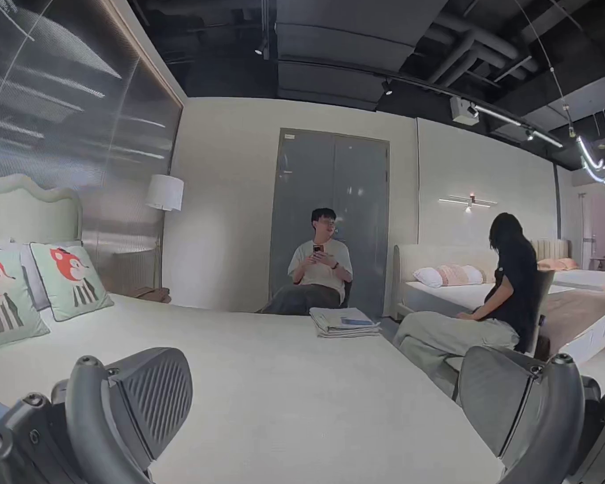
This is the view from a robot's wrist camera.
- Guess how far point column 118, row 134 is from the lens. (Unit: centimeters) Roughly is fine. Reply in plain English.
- In camera coordinates, point column 118, row 134 has a depth of 172cm.
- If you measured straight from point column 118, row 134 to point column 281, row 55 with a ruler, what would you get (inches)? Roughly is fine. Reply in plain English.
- Straight-line distance, point column 118, row 134 to point column 281, row 55: 69in.
